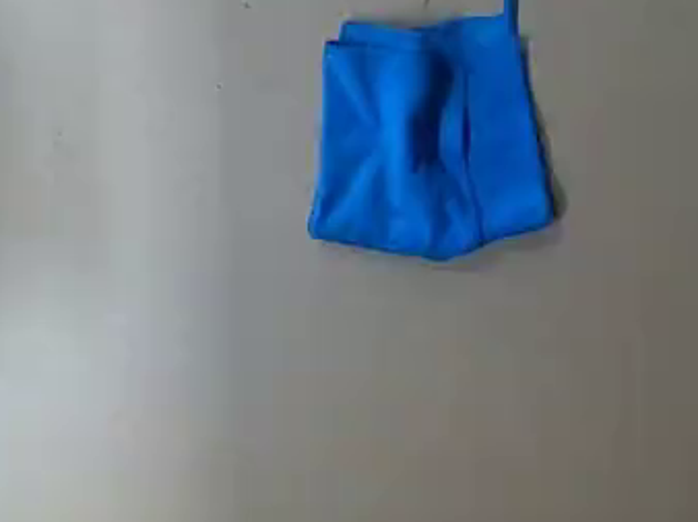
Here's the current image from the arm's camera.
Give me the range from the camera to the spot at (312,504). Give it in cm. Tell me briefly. Maybe 60 cm.
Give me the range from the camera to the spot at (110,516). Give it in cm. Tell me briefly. Maybe 62 cm.
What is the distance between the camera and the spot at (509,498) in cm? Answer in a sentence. The camera is 59 cm from the spot at (509,498).
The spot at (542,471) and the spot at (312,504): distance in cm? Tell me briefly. Straight line: 18 cm.
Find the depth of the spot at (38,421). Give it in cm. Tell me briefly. 61 cm, roughly.
